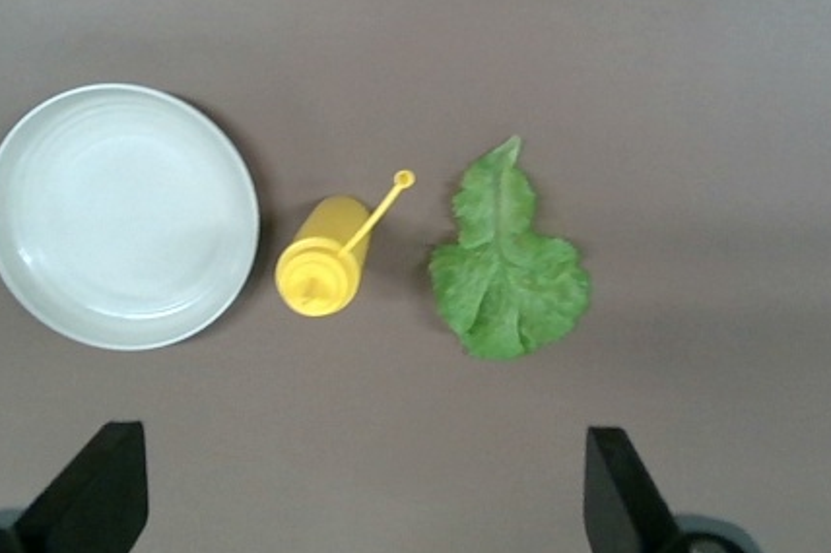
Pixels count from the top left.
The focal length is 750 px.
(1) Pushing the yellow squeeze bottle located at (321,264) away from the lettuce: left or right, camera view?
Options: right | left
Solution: left
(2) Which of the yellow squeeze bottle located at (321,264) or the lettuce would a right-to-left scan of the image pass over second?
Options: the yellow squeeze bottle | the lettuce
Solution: the yellow squeeze bottle
